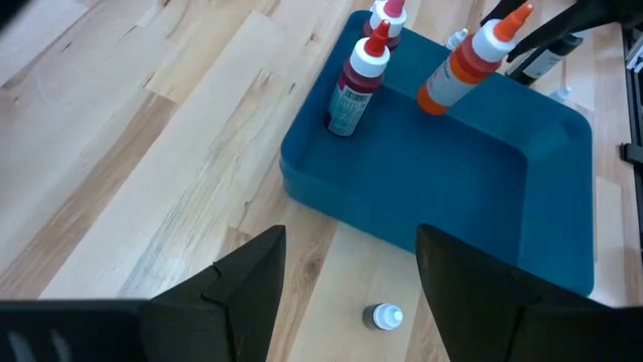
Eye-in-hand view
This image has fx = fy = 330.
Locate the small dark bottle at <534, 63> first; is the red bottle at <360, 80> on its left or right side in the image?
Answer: left
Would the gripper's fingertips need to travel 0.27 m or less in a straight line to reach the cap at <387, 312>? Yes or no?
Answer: yes
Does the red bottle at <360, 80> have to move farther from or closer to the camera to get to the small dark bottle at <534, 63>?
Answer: farther
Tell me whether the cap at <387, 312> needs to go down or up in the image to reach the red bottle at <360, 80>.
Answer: up
